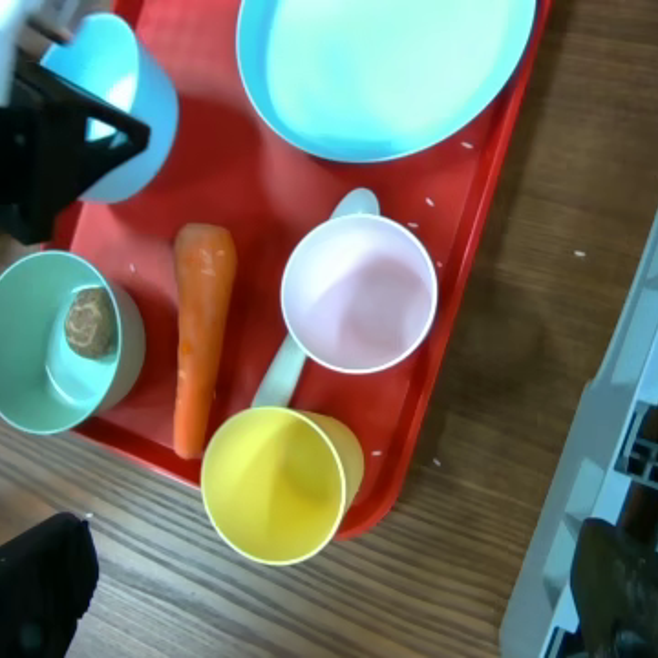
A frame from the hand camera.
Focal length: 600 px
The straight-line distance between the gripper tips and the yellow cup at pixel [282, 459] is 0.262m.
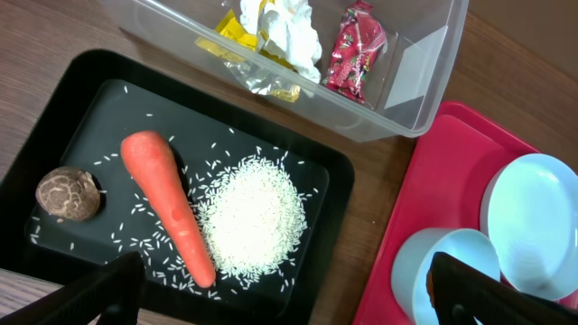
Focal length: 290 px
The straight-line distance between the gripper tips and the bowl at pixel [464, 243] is 0.305m.
